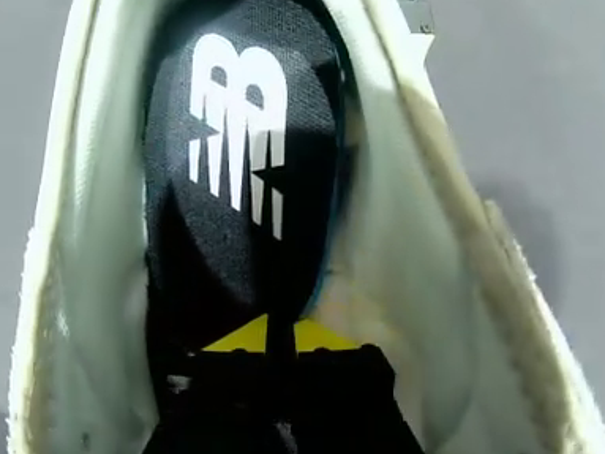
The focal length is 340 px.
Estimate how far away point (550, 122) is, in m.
0.130
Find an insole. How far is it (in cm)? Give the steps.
Pixel: (247, 68)
Edges: (145, 172), (336, 181)
Span in pixels = √((336 − 145)² + (181 − 172)²) = 191 px
True span ≈ 5.9 cm
Distance = focal length × true span ÷ span in pixels = 340 × 5.9 ÷ 191 = 10.5 cm
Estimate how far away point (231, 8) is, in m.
0.095
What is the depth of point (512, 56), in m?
0.135
